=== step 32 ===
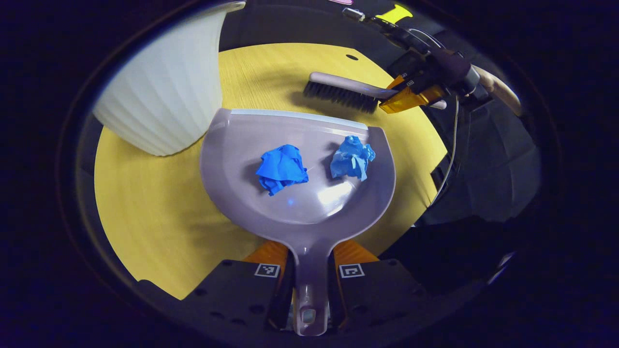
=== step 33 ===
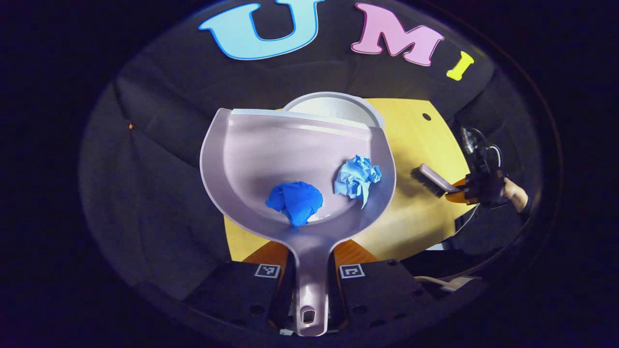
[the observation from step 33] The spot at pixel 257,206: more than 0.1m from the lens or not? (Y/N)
Y

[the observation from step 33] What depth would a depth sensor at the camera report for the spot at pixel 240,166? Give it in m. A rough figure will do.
0.14m

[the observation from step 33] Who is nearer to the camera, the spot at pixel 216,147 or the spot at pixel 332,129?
the spot at pixel 216,147

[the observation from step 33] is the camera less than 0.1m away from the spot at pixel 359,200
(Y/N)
N

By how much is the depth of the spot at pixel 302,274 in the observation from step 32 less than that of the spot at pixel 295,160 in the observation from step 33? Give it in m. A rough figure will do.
0.06m

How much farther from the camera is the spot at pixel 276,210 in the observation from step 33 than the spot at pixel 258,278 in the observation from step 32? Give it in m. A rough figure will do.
0.08m

